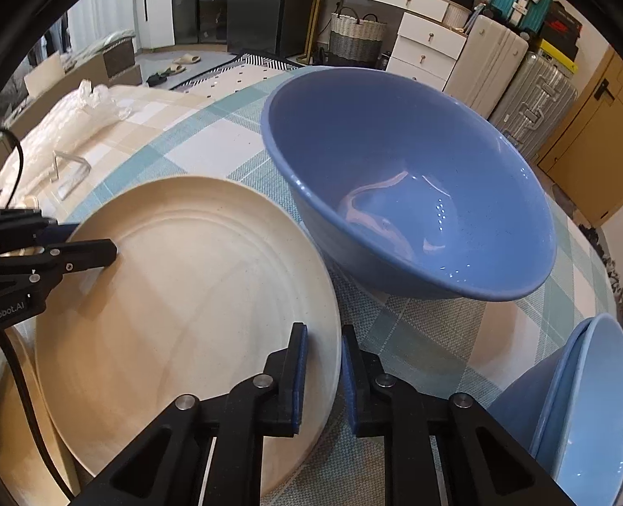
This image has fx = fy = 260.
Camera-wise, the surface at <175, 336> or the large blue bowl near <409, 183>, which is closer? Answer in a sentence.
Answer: The surface at <175, 336> is nearer the lens.
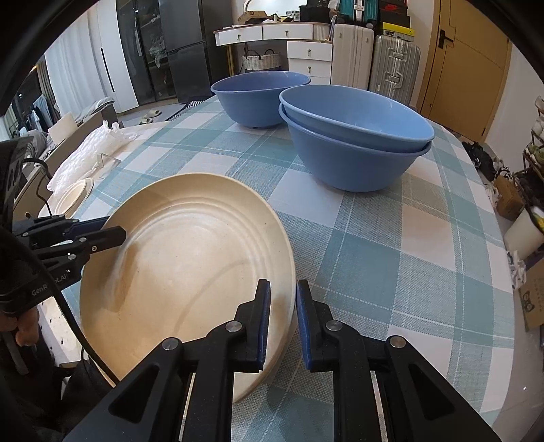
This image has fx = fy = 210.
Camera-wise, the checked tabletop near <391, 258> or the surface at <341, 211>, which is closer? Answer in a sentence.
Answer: The checked tabletop near <391, 258> is nearer the lens.
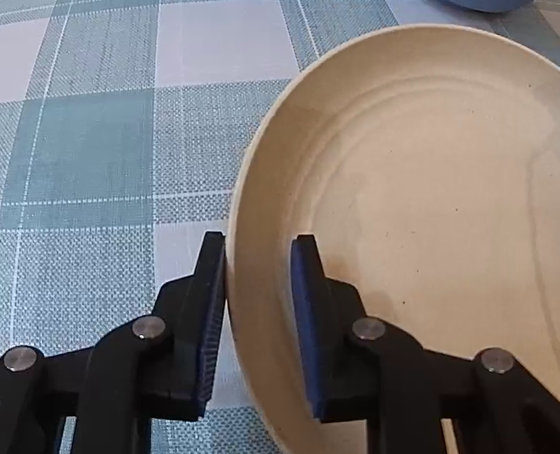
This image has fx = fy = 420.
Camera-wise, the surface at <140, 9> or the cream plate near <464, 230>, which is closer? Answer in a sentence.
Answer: The cream plate near <464, 230> is nearer the lens.
